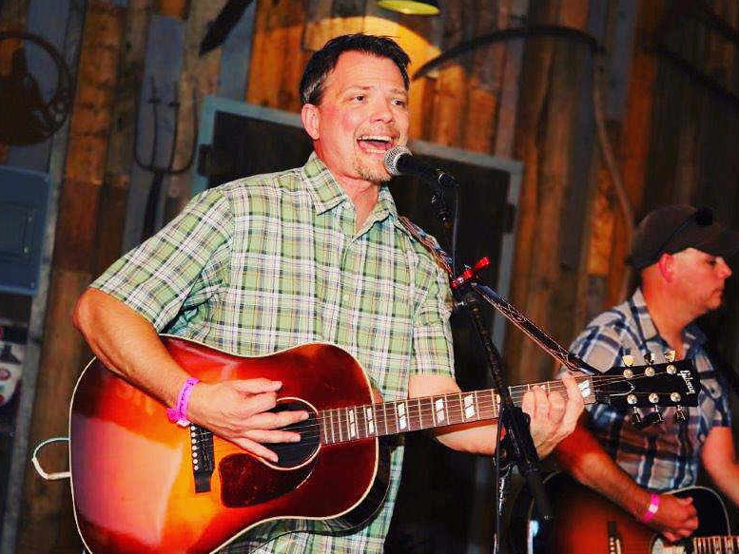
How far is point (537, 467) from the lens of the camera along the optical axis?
6.92 feet

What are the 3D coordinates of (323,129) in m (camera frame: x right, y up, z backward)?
(-0.12, 0.40, -2.96)

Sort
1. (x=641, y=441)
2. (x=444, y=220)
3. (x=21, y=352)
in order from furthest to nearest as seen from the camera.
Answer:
(x=21, y=352), (x=641, y=441), (x=444, y=220)

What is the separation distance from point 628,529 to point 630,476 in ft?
0.63

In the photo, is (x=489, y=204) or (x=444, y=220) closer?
(x=444, y=220)

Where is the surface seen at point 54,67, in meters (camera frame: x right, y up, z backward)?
(-1.41, 0.94, -4.91)

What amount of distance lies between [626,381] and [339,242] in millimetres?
848

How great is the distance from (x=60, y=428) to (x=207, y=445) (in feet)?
7.96

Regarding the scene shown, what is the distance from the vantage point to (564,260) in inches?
234

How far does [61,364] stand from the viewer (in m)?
4.88

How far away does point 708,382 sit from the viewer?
169 inches

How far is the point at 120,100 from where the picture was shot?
5.03m

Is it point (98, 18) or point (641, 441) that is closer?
point (641, 441)

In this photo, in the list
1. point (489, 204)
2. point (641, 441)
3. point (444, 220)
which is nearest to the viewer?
point (444, 220)

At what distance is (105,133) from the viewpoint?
500 cm

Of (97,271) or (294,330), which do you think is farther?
(97,271)

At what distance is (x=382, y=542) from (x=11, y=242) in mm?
2762

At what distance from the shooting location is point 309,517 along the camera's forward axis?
8.47 feet

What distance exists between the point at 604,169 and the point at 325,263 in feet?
11.7

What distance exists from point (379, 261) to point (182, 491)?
784mm

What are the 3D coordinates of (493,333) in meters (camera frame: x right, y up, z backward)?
(0.65, -0.29, -5.70)

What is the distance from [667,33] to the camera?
622 cm

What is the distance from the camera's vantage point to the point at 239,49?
523 centimetres
